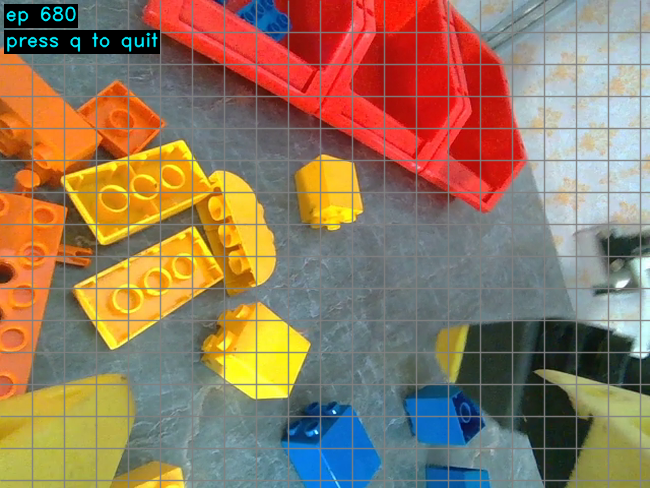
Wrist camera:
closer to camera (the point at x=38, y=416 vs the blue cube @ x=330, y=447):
point at x=38, y=416
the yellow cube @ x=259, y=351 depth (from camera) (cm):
19.3
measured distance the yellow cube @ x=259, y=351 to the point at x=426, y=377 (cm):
18.1
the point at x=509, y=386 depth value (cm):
20.5
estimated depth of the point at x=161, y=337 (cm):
19.5
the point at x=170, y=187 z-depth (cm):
19.9
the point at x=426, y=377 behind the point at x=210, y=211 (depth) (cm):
9.8
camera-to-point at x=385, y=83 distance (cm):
40.6
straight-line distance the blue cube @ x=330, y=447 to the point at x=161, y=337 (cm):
10.2
